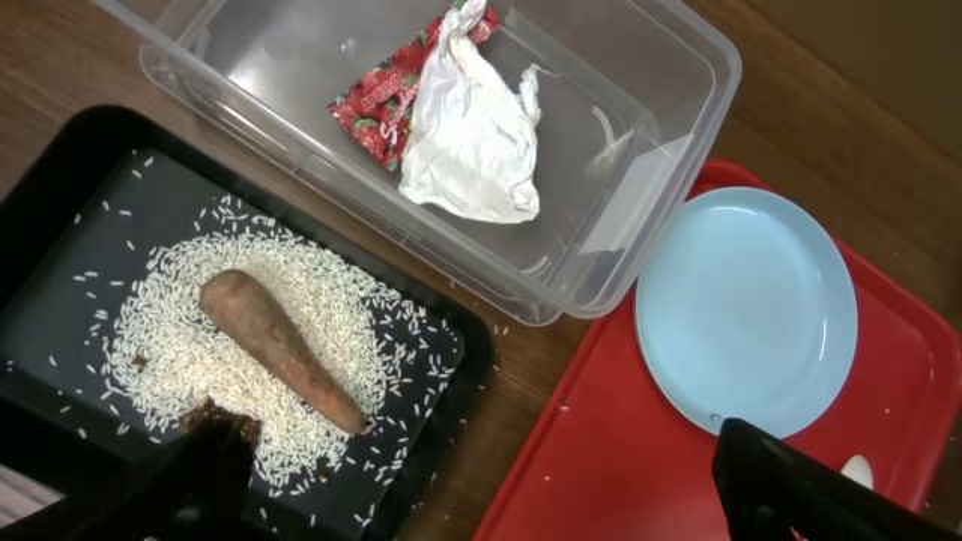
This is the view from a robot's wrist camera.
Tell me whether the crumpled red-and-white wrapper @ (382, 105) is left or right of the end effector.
Left
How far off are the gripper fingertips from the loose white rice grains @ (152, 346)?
Roughly 27.8 cm
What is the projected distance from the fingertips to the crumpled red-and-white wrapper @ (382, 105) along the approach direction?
Roughly 26.0 cm
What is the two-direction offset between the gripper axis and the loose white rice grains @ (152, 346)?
Left: 19.8 cm / down: 9.6 cm
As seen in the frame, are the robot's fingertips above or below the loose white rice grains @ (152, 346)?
Below
